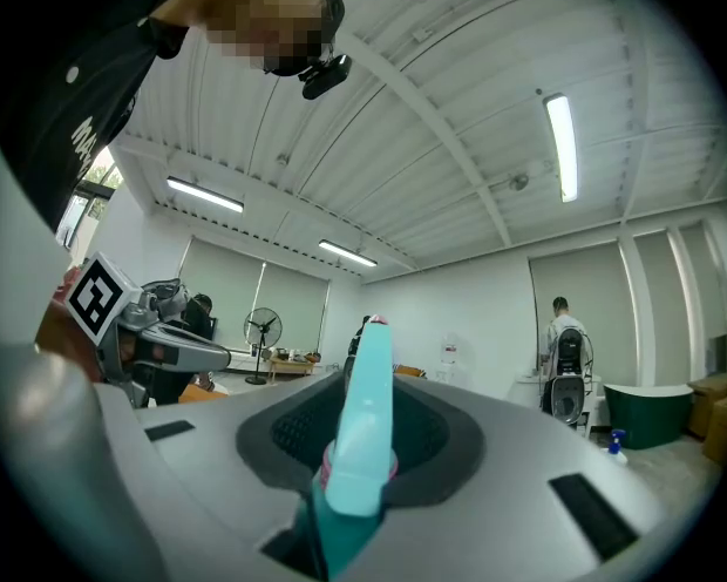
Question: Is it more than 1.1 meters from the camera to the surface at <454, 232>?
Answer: yes

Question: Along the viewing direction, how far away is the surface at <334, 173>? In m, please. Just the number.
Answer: 1.762

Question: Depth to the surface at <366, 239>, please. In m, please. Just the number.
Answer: 2.881

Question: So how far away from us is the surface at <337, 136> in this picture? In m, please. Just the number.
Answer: 1.321

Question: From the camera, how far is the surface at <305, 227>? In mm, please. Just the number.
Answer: 2954

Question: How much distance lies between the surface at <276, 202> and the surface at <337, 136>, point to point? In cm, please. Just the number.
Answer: 119.1

